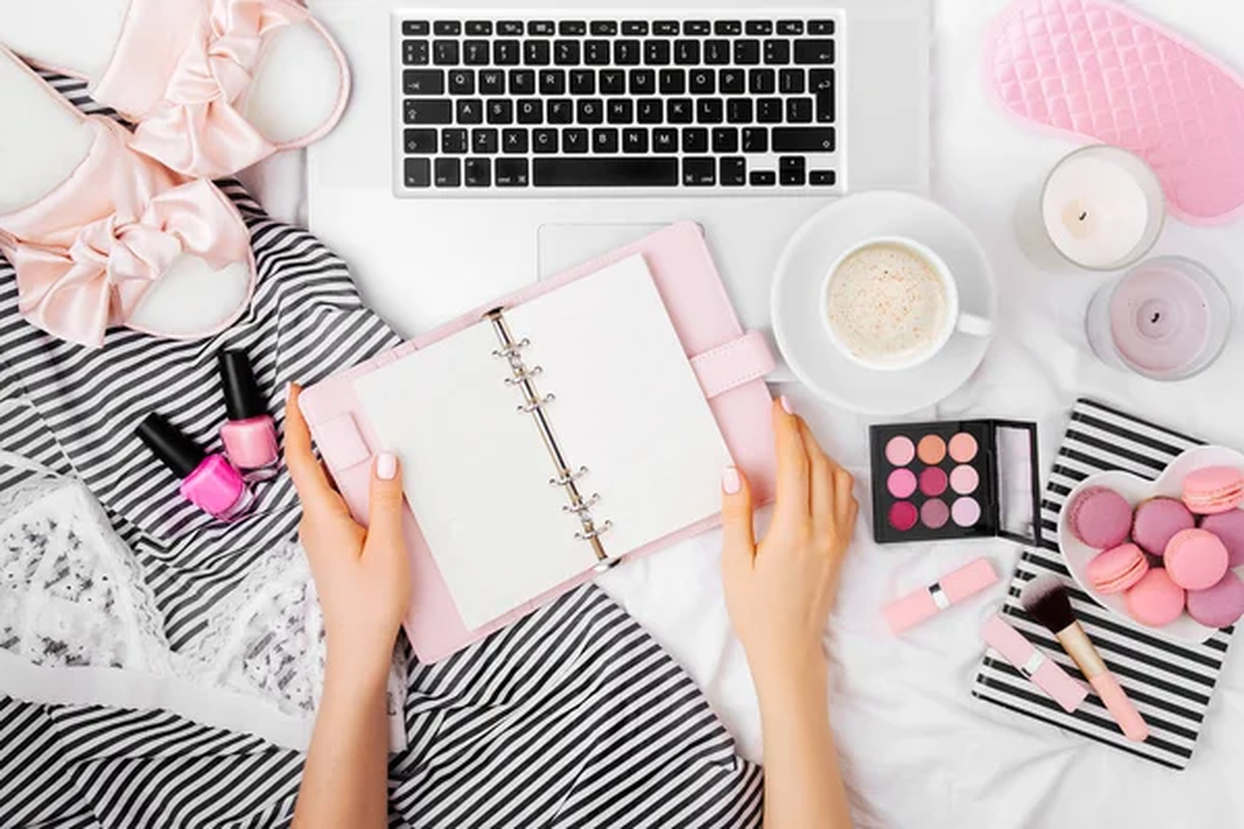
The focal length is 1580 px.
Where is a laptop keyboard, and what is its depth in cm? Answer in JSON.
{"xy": [618, 104], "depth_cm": 97.9}
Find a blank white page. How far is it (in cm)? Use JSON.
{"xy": [475, 473], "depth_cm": 98.1}
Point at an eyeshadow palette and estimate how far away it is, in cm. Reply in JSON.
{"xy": [954, 481], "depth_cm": 100.2}
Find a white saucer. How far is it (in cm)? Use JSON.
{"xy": [811, 278], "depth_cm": 98.1}
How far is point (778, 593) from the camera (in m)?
0.98
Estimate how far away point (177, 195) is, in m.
0.96
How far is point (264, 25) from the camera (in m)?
0.96
